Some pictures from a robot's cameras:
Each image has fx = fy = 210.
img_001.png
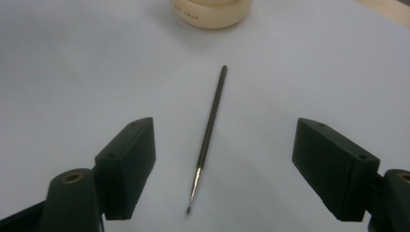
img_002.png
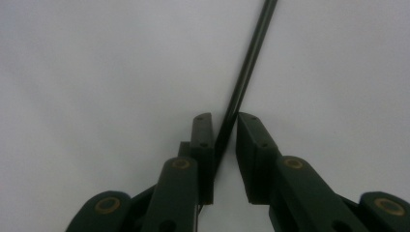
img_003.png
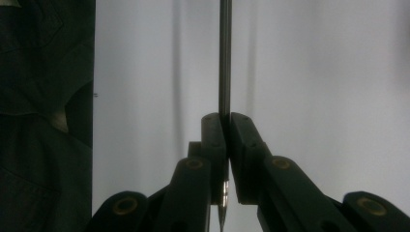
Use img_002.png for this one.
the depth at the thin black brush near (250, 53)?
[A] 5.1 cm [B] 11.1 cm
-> [B] 11.1 cm
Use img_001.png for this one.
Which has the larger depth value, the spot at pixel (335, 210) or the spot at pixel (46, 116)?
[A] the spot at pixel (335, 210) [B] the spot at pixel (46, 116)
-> [B] the spot at pixel (46, 116)
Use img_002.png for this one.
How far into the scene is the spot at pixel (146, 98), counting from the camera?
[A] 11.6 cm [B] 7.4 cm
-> [A] 11.6 cm
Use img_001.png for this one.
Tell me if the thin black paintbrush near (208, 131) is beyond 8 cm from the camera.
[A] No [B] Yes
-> [B] Yes
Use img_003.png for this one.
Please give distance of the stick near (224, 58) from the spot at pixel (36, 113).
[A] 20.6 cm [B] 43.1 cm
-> [A] 20.6 cm
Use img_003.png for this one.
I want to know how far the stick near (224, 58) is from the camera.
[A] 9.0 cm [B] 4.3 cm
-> [A] 9.0 cm
